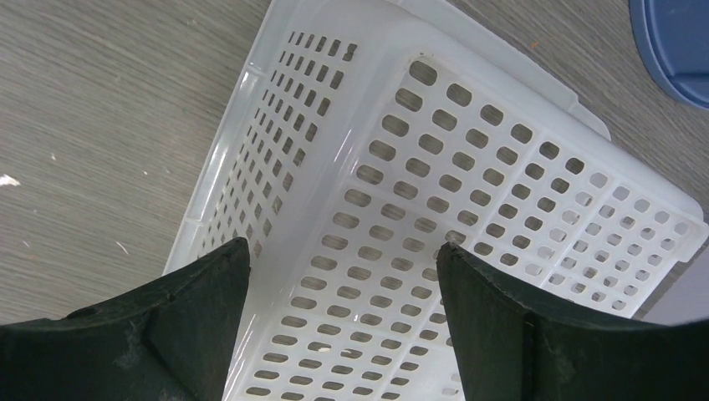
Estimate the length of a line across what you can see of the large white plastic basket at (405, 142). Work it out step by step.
Physical size ≈ 26.4 cm
Opposite edges: (191, 200), (693, 200)
Apparent size = 693 − 191 = 502 px
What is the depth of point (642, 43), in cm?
24.1
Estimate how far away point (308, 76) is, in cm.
14.3
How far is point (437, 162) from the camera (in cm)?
12.5
